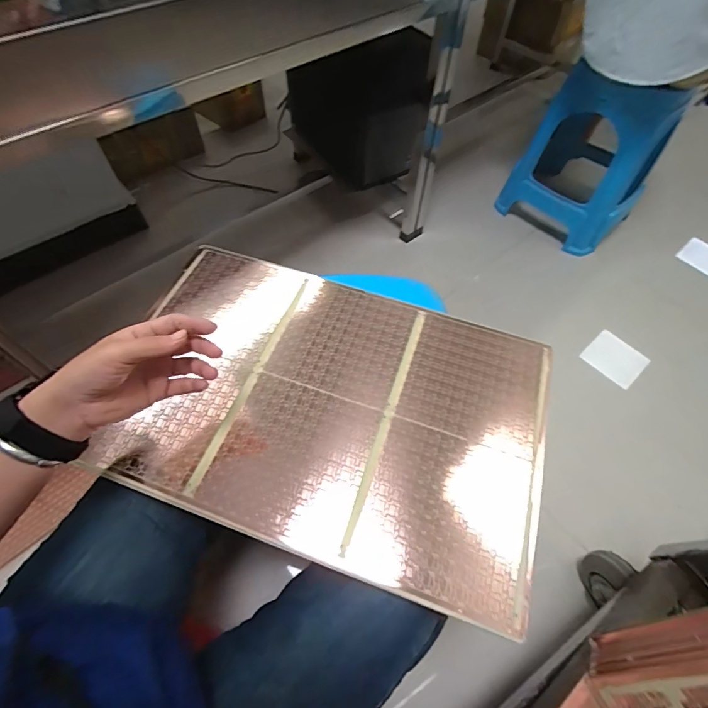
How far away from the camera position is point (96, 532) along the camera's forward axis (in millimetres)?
427

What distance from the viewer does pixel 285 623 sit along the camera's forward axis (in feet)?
1.303

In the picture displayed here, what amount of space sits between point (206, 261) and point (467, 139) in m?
1.347

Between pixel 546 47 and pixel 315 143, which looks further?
pixel 546 47

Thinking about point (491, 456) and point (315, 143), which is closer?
point (491, 456)

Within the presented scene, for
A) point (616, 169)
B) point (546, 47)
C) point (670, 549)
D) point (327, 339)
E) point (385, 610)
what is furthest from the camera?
point (546, 47)

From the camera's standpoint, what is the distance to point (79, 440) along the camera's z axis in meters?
0.337

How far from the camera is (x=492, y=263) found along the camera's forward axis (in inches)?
52.86

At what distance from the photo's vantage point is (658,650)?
42.7 centimetres

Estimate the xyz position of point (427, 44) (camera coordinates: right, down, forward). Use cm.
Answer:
(16.5, -69.9, 88.1)

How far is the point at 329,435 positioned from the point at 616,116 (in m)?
1.182

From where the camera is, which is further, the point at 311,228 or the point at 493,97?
the point at 493,97

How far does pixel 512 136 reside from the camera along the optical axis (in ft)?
5.417

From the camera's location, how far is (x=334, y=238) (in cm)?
129.6

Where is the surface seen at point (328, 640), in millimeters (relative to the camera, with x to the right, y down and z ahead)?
(-24, 267, 364)

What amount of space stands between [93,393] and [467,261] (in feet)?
4.020

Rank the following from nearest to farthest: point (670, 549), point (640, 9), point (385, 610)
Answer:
point (385, 610)
point (670, 549)
point (640, 9)

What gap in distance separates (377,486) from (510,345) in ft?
0.860

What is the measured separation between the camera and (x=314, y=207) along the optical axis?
125.7 cm

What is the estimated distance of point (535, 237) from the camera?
1312 millimetres

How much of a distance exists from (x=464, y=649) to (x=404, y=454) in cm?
69.4

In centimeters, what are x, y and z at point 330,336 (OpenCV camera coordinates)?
(-3.1, -2.4, 51.7)

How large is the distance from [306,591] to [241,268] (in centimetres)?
42.6
